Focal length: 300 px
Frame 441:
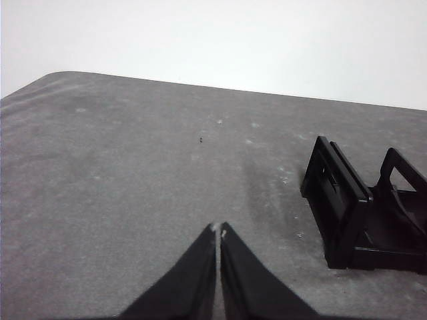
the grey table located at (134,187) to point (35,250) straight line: 11.6 cm
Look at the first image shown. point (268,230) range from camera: 31.2 cm
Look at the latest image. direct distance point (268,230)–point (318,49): 49.4 cm
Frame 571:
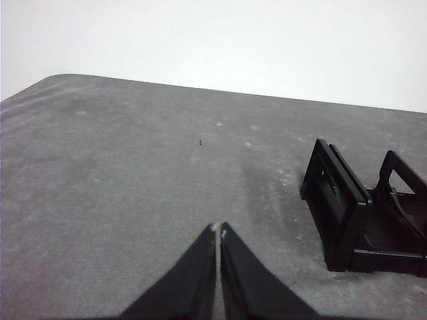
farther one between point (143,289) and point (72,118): Point (72,118)
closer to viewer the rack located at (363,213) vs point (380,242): The rack located at (363,213)
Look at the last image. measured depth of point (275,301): 7.1 cm
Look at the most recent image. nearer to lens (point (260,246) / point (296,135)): Point (260,246)
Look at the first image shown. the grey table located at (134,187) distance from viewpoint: 35.0 cm
